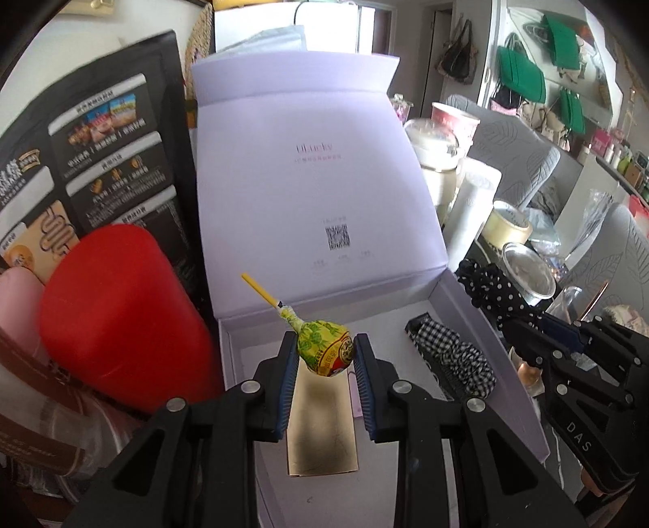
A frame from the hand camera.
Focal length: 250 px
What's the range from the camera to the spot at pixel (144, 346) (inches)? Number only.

3.8

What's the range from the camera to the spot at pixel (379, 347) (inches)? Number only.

9.0

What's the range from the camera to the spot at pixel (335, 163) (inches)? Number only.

8.4

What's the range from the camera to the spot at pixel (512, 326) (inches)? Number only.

5.0

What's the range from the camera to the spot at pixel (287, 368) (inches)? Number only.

3.6

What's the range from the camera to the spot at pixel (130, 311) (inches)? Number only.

3.5

